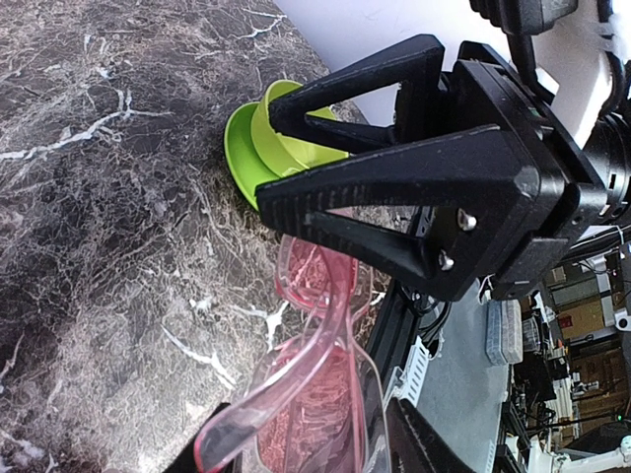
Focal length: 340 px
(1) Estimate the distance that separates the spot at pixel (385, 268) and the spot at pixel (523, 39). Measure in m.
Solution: Around 0.100 m
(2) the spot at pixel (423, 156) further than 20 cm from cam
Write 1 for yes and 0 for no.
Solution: 0
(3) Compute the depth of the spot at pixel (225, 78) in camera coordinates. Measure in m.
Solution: Around 0.342 m
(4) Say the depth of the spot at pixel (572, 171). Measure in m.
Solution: Around 0.081 m
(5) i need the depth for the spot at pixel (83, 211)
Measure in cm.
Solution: Around 19.7 cm
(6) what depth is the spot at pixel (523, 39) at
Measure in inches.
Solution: Around 3.5 in
